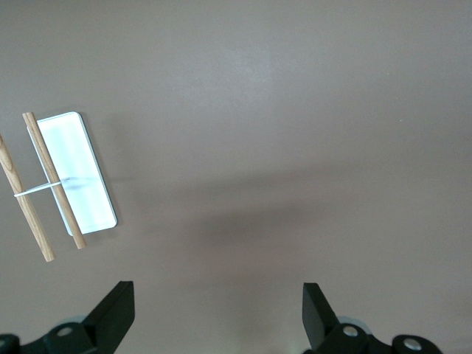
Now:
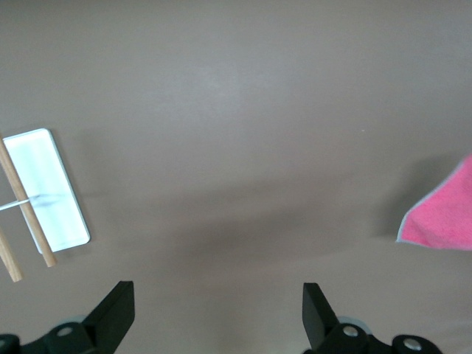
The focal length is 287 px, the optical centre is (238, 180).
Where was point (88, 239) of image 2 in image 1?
[115, 223]
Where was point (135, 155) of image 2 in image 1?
[163, 141]
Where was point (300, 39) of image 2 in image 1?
[339, 20]
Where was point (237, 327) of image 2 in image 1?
[259, 317]
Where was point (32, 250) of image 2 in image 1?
[63, 231]
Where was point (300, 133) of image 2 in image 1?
[334, 121]
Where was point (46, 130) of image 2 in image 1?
[77, 114]
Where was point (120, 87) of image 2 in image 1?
[150, 71]
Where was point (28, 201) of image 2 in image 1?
[60, 184]
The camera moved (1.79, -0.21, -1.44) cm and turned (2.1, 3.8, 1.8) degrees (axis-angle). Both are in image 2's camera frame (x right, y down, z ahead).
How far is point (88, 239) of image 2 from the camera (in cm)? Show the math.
Same point in image 1: (115, 223)
Lens distortion: small
Without the rotation = (115, 223) rotated by (-2.1, -3.8, -1.8) degrees = (93, 240)
Parallax in x = 93 − 88 = 5 px, too small to triangulate
Depth ≈ 57.7 cm
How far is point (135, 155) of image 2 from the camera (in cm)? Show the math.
Same point in image 1: (163, 141)
Lens distortion: small
Without the rotation = (163, 141) rotated by (-2.1, -3.8, -1.8) degrees = (142, 154)
Parallax in x = 142 − 135 = 7 px, too small to triangulate
Depth ≈ 55.3 cm
